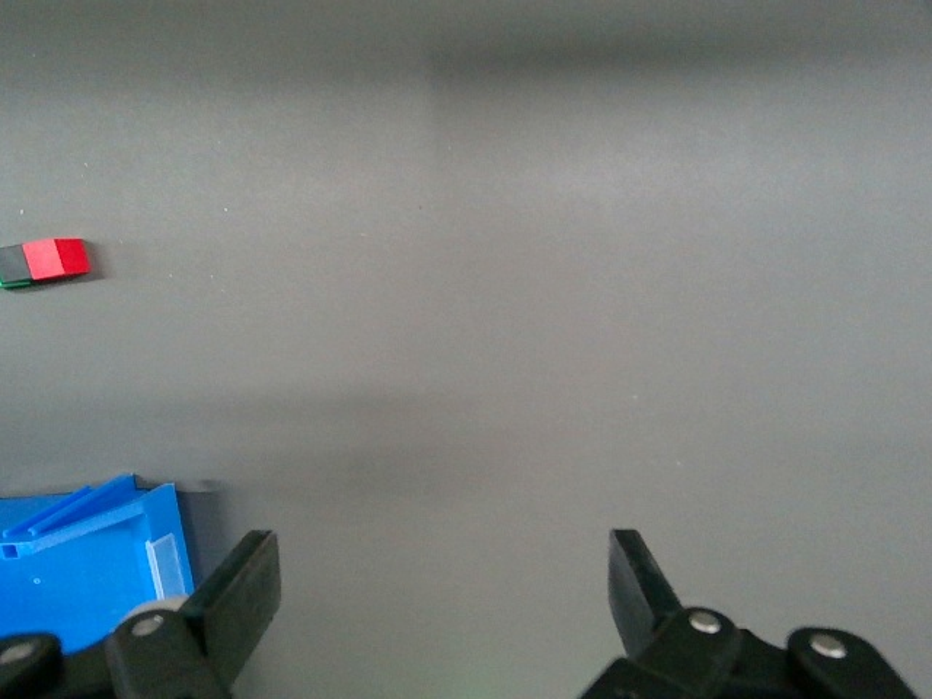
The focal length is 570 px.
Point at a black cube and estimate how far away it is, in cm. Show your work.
Pixel: (12, 262)
Opposite edges: (16, 245), (16, 287)
Size in pixels = 287 - 245 = 42 px
Physical size: about 4.4 cm
Depth = focal length * physical size / size in pixels = 570 * 4.4 / 42 = 59.7 cm
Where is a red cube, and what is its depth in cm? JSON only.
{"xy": [57, 258], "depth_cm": 55.1}
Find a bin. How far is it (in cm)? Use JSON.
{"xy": [88, 570], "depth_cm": 64.5}
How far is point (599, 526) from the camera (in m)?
0.613
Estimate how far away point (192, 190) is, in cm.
56.2
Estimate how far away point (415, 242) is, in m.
0.560
